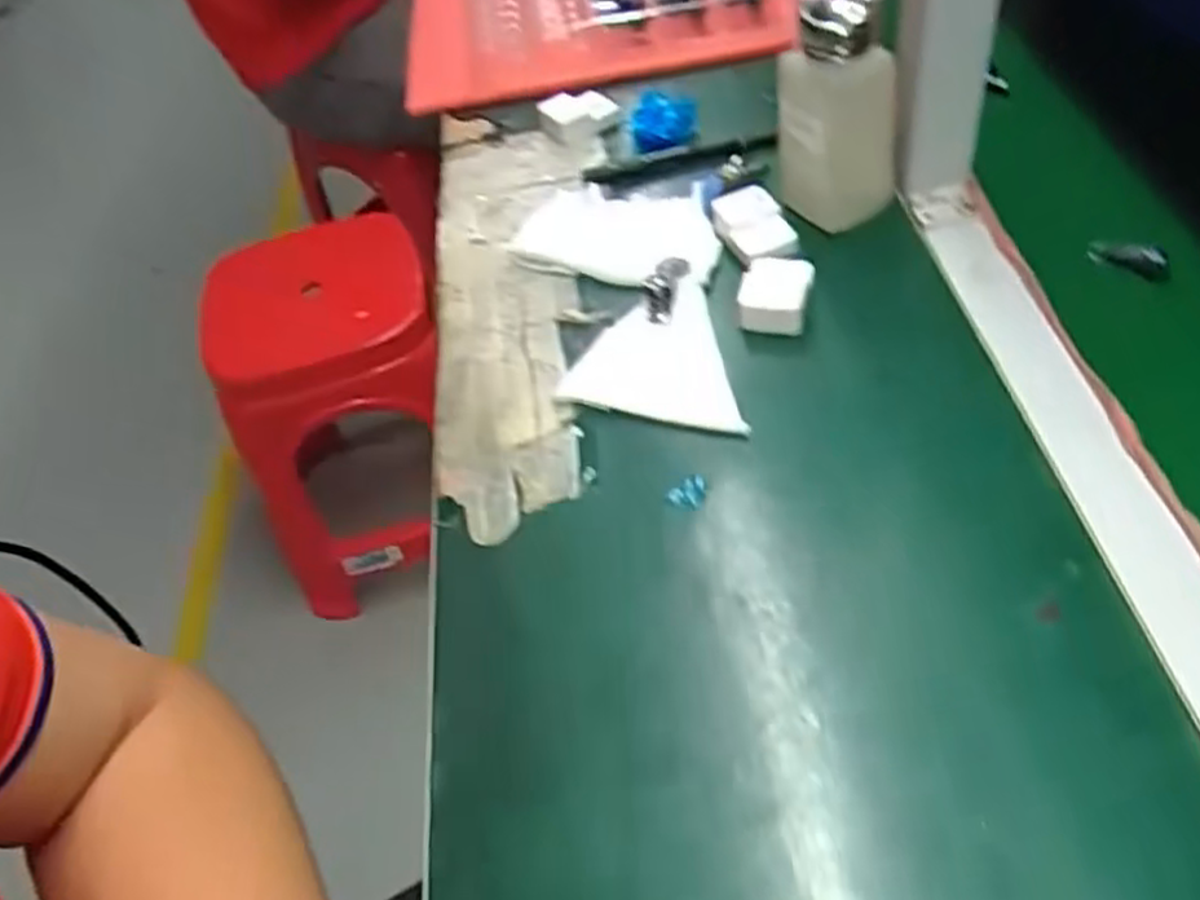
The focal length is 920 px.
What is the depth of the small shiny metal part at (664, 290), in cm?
55.6
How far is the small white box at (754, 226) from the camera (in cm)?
57.2
